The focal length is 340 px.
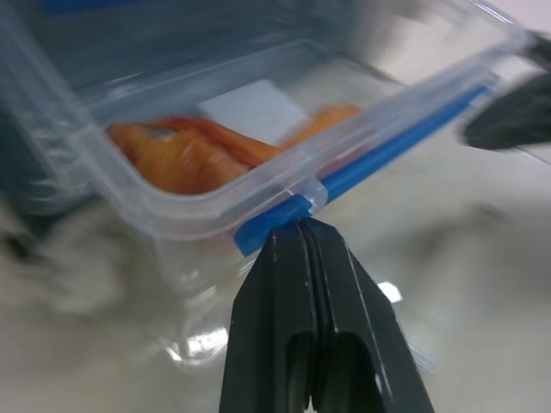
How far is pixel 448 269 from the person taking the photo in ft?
0.587

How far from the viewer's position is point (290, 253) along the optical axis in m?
0.071

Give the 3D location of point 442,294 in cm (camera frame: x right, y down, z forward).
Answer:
(8.4, 4.4, 17.0)

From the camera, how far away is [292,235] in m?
0.077

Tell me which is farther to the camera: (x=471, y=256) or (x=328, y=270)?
(x=471, y=256)

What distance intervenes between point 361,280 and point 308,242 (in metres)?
0.014

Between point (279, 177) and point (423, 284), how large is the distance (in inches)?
4.69

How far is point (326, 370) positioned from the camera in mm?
60

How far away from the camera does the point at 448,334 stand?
0.158 metres

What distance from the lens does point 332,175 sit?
0.106 meters

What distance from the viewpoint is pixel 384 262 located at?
17.9cm

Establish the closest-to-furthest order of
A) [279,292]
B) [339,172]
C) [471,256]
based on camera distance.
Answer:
[279,292] < [339,172] < [471,256]

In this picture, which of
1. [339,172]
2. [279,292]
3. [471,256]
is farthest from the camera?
[471,256]

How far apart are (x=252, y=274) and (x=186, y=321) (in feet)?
0.301

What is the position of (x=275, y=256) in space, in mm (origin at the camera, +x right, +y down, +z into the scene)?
(0, 10, 70)

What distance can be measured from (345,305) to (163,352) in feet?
0.358

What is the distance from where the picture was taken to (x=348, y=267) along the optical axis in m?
0.070

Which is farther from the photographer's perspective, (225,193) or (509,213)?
(509,213)

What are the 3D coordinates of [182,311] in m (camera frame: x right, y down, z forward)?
(-0.041, 0.046, 0.151)

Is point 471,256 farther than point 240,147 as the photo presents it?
Yes

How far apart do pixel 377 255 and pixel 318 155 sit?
100 millimetres

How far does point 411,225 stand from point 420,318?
5.4cm

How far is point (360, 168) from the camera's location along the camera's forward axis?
111mm
